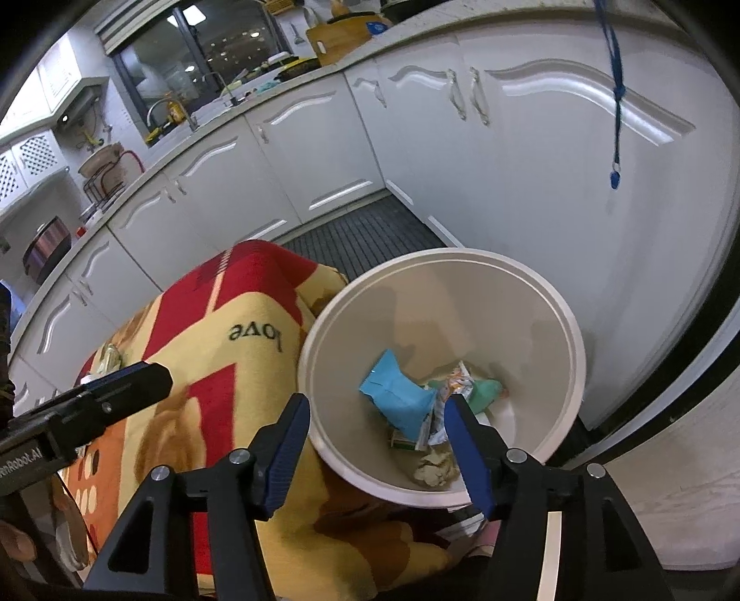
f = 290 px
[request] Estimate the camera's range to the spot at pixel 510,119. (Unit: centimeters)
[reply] 30
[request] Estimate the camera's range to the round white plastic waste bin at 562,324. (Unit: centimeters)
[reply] 22
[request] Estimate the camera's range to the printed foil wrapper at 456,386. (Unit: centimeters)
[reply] 38
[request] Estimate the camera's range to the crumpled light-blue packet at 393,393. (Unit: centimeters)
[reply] 37
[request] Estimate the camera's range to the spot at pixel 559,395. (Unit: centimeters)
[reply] 22
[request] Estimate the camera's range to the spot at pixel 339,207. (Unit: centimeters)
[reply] 136
